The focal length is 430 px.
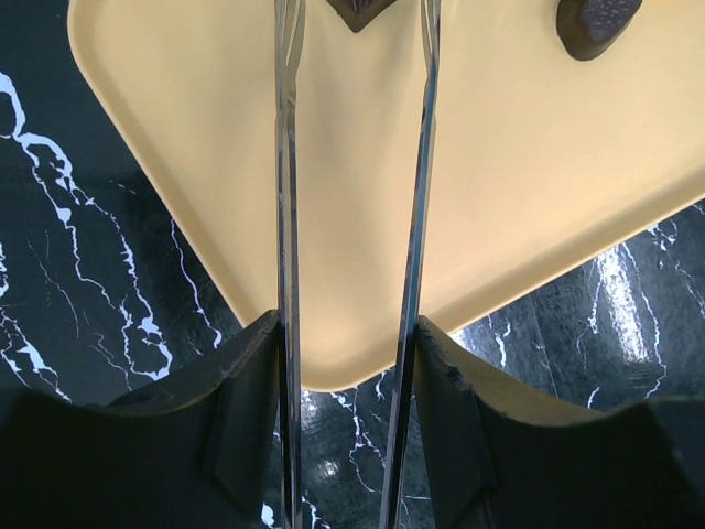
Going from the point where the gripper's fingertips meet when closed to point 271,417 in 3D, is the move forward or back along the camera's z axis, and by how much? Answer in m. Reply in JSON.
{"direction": "back", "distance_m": 0.027}

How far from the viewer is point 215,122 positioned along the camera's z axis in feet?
0.66

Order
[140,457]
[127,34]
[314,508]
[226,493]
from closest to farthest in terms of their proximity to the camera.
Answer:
1. [140,457]
2. [226,493]
3. [127,34]
4. [314,508]

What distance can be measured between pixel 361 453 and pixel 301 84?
0.630ft

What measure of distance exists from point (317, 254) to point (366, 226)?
0.03 m

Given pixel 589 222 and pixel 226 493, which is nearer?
pixel 226 493

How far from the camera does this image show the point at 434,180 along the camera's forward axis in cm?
20.6

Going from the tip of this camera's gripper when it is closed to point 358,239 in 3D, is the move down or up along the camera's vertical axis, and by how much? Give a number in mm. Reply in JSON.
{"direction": "up", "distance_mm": 33}

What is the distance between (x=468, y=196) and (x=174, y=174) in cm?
14.1

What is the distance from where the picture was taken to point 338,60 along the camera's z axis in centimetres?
19.6

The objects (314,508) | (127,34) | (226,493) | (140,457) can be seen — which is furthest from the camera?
(314,508)

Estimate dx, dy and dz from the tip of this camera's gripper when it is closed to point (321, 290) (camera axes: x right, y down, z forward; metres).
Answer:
(-0.015, -0.008, 0.066)

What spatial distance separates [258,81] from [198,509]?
0.18 metres

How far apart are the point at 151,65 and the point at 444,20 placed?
136 millimetres

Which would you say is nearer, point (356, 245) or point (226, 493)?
point (226, 493)

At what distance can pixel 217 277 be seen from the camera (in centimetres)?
20.5

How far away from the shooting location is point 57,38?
0.20m

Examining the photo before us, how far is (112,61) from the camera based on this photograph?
195mm

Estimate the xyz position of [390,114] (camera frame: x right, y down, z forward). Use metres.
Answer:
(0.017, -0.072, 0.201)

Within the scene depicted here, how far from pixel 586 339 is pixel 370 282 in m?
0.12

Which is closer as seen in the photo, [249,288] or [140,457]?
[140,457]

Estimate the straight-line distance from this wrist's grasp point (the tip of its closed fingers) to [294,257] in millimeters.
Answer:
73

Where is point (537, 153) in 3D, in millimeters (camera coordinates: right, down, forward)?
(87, -55, 203)

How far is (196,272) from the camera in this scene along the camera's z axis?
0.712 feet

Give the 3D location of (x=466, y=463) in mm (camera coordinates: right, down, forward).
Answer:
(21, 36, 79)

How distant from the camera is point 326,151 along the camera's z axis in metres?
0.20

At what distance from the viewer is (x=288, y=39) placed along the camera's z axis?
0.638 ft
